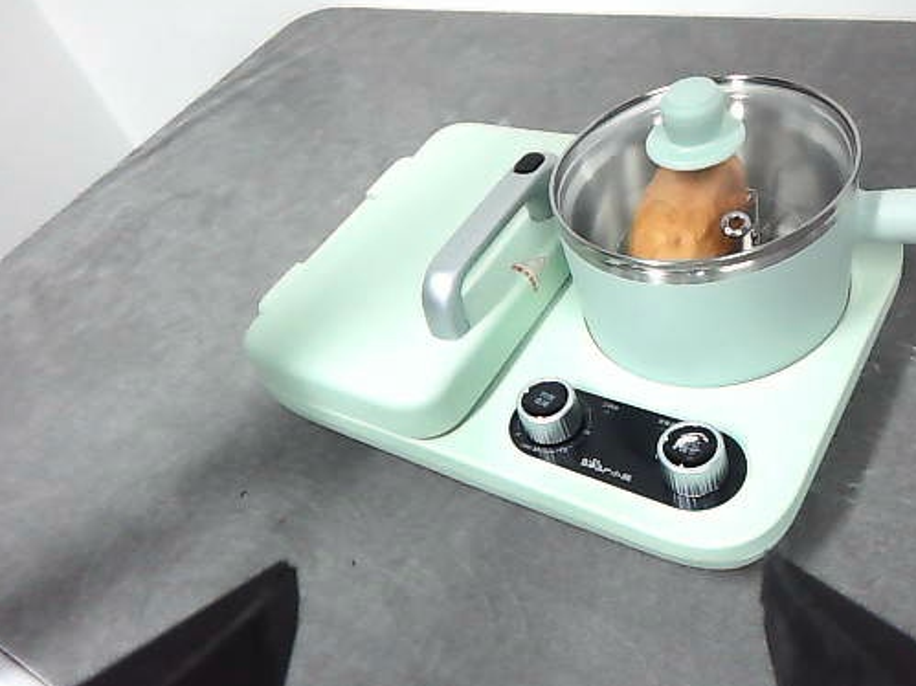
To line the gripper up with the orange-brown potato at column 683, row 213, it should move 79 millimeters right and 2 millimeters up.
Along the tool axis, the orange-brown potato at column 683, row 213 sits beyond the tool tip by 323 millimeters.
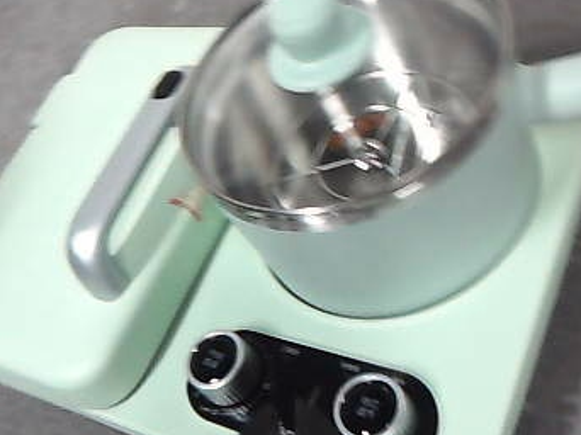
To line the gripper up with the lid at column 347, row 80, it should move 27 millimeters right and 20 millimeters up.
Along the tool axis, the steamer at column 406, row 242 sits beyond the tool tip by 197 millimeters.
